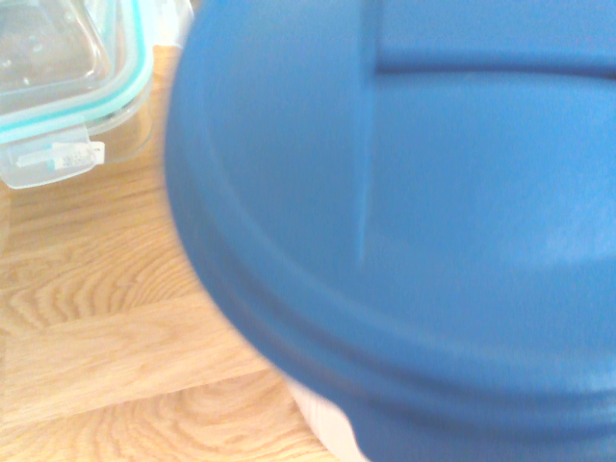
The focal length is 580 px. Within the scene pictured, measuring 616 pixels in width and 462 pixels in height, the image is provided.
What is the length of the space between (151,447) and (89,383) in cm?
4.8

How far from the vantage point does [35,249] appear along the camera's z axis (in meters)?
0.34

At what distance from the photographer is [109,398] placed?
30.3cm

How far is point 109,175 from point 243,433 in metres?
0.18

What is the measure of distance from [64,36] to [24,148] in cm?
10.4

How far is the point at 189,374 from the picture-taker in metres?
0.31

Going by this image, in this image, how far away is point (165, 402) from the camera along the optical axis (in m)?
0.30

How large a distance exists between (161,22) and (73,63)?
0.08 metres

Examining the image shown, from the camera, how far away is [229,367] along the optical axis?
12.16 inches

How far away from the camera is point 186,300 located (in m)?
0.33

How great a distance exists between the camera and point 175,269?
336mm

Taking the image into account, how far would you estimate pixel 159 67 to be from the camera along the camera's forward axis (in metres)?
0.40

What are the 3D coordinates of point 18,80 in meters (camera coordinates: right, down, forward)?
(-0.182, -0.096, 0.371)

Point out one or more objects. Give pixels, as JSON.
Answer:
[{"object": "blue lid", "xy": [405, 222]}]

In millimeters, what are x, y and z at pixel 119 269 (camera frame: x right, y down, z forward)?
(-108, 21, 337)

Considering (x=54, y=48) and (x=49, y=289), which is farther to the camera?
(x=54, y=48)

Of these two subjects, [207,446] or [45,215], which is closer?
[207,446]
